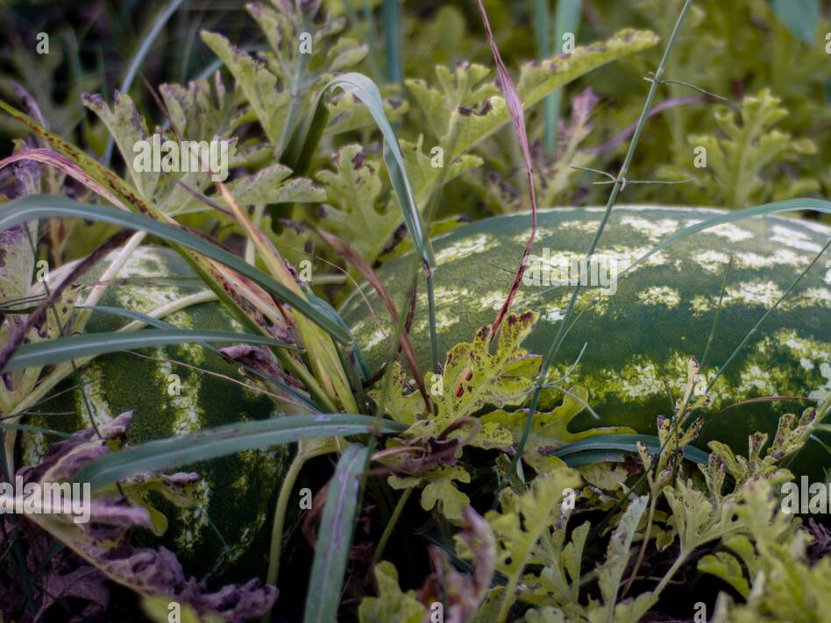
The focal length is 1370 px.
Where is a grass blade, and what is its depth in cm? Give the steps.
Location: (226, 443)
Edges: (80, 470), (401, 425)
Apparent size = √((401 − 80)² + (470 − 425)²) = 324 px
True size ≈ 16.8 cm
Distance from the camera = focal length × true size / apparent size = 1370 × 16.8 / 324 = 71.0 cm
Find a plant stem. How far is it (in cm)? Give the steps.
Location: (391, 524)
Edges: (372, 564), (408, 488)
Apparent size = √((408 − 372)² + (564 − 488)²) = 84 px
True size ≈ 4.9 cm
Distance from the camera = focal length × true size / apparent size = 1370 × 4.9 / 84 = 79.9 cm
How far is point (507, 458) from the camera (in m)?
0.849
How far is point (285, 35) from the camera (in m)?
0.986
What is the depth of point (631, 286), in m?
0.935
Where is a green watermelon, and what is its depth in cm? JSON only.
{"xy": [687, 315], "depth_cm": 92.0}
